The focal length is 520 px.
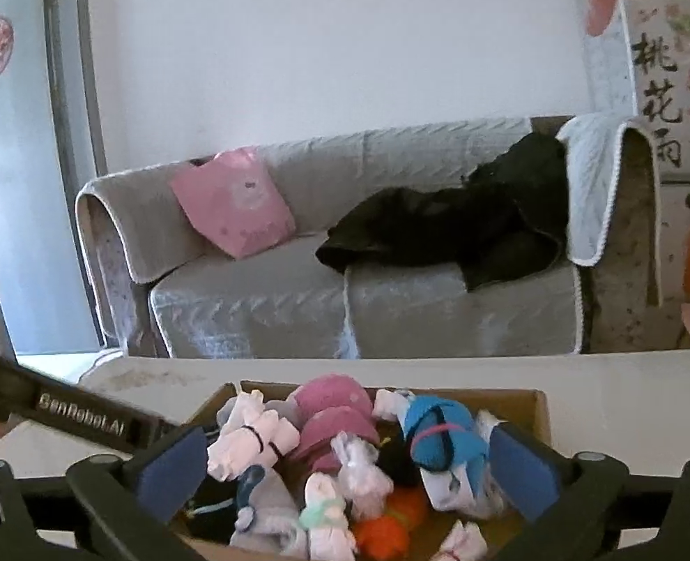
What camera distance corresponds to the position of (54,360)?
86.65 inches

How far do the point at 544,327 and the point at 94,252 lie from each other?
4.271ft

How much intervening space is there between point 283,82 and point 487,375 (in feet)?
5.212

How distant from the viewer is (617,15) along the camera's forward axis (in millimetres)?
1160

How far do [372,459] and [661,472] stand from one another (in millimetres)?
251

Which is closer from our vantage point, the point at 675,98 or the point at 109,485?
the point at 109,485

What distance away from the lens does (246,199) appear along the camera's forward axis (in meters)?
1.708

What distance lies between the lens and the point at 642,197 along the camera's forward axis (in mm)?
1064

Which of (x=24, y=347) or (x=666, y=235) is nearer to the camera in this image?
(x=666, y=235)

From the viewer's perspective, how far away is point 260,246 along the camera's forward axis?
1.659 metres

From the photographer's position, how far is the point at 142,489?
0.296 feet

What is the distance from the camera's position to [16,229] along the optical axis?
2.133 meters

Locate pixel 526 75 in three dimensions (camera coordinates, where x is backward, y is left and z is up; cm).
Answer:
(-167.0, -64.0, 73.5)

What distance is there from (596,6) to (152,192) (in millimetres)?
1536

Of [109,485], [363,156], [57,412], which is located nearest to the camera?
[109,485]

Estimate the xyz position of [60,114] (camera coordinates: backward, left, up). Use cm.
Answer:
(-196.5, 124.8, 74.6)

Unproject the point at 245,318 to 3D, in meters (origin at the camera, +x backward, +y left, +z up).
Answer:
(-1.369, 0.265, -0.100)

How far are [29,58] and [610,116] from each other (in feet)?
7.467

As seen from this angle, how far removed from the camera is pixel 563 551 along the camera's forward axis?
2.35 inches

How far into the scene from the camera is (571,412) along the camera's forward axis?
0.476 m

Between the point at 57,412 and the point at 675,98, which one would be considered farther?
the point at 675,98

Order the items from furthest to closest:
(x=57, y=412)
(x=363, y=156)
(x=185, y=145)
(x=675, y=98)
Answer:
(x=185, y=145)
(x=363, y=156)
(x=675, y=98)
(x=57, y=412)

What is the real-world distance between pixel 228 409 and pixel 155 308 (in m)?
1.104
